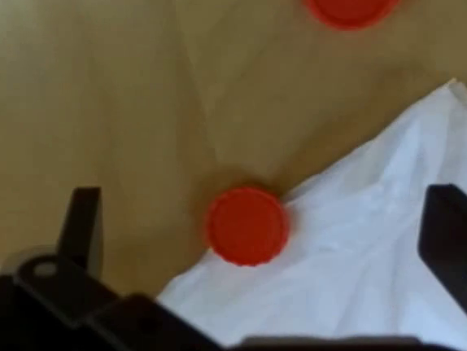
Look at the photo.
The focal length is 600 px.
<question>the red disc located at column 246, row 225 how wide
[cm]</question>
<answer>roughly 3.2 centimeters</answer>
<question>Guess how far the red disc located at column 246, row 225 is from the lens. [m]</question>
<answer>I'd estimate 0.227 meters.</answer>
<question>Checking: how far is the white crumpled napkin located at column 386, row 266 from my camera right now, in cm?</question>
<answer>Its depth is about 23.7 centimeters.</answer>
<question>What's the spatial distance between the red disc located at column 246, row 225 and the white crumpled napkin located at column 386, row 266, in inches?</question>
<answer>I'd say 2.4 inches.</answer>
